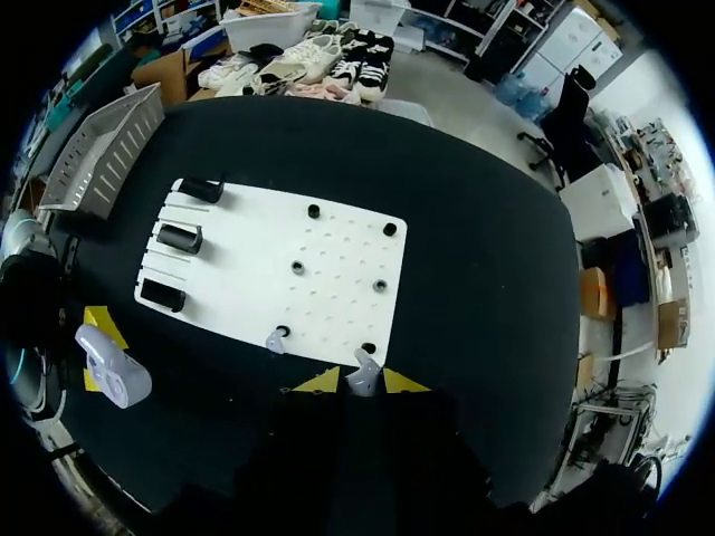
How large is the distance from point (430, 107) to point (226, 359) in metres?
1.966

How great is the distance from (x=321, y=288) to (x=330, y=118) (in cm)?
24.3

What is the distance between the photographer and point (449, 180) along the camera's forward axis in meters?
0.286

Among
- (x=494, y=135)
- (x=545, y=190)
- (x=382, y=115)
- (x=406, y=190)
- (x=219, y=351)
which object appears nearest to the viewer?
(x=219, y=351)

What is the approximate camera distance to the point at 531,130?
167.7 centimetres

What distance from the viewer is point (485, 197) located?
0.293 metres

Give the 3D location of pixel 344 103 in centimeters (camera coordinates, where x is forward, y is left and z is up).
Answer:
(28.8, 2.7, 27.4)

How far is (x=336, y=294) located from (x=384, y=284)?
47 millimetres

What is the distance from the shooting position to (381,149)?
27.6cm

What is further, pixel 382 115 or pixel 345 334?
pixel 382 115

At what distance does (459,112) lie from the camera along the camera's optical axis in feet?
4.794

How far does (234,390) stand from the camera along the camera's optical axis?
19.4 cm

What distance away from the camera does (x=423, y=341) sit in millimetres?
237

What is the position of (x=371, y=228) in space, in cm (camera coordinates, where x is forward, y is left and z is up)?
(24.2, -0.9, 5.4)

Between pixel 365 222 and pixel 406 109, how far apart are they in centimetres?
150.6

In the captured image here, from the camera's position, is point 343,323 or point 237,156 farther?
point 237,156

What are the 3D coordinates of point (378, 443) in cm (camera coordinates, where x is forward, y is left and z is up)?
(20.7, -1.7, -17.4)

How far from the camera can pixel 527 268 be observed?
284 mm

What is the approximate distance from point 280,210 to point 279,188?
35 mm

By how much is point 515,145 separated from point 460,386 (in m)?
2.226

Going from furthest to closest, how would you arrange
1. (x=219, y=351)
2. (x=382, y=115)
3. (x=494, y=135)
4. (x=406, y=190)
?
(x=494, y=135), (x=382, y=115), (x=406, y=190), (x=219, y=351)

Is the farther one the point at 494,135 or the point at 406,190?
the point at 494,135

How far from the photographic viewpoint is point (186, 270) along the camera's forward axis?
0.200m
